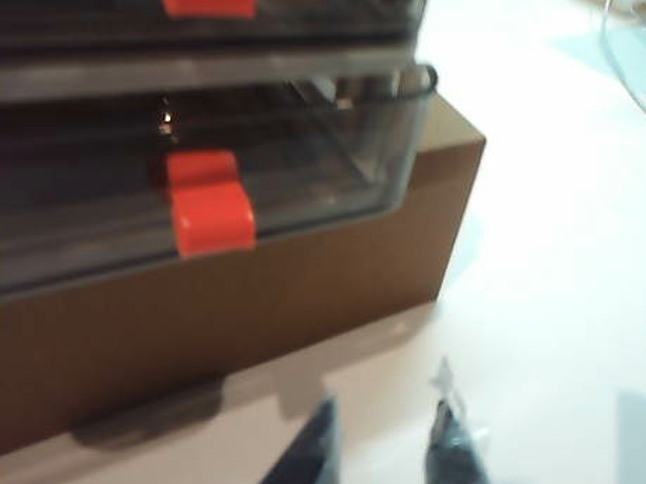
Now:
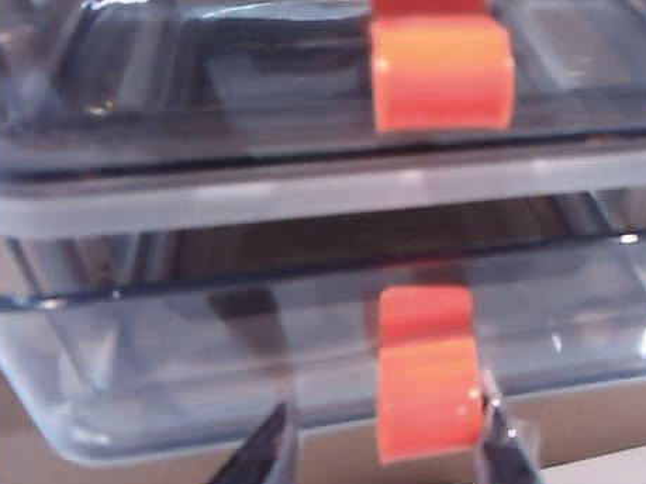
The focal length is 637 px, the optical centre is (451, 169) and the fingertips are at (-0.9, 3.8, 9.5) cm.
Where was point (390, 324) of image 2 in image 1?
[177, 177]
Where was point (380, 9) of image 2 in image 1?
out of view
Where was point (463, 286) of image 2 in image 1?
[227, 152]
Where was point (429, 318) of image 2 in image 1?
[206, 172]
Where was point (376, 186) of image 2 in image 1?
[160, 71]
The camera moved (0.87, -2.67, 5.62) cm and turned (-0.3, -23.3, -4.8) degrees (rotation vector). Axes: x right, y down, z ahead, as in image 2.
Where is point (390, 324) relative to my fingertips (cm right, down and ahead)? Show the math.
Same point in image 1: (177, 177)
Lens distortion: small
Without the rotation = (177, 177) rotated by (0.3, 23.3, 4.8) degrees = (451, 162)
Shift in y = 162 − 324 = -162 px
Pixels from centre = 162 − 169 = -7 px
Depth = (focal length × move down − pixels from centre × move ahead) / shift = (637 × (-2.67) − (-7) × 5.62) / (-162) = (-1700.79 − (-39.34)) / (-162) = -1661.45 / (-162) = 10.3 cm
Right of the camera = (x − centre x) × depth / focal length = (390 − 451) × 10.3 / 637 = -1.0 cm
Down from the camera = (y − centre y) × depth / focal length = (324 − 169) × 10.3 / 637 = 2.5 cm
From the fingertips = (right, down, depth) − fingertips = (-1.0, 2.5, 10.3) − (-0.9, 3.8, 9.5) = (-0.1, -1.3, 0.8) cm
Would the fingertips close on that exact spot? maybe
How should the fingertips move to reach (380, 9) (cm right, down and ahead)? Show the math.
Same point in image 1: out of view, so can't triangulate
Depth ≈ 8.5 cm
Right of the camera = (x − centre x) × depth / focal length = (380 − 451) × 8.5 / 637 = -0.9 cm
Down from the camera = (y − centre y) × depth / focal length = (9 − 169) × 8.5 / 637 = -2.1 cm
From the fingertips = (right, down, depth) − fingertips = (-0.9, -2.1, 8.5) − (-0.9, 3.8, 9.5) = (0.0, -5.9, -1.0) cm
Would the fingertips close on that exact spot? no
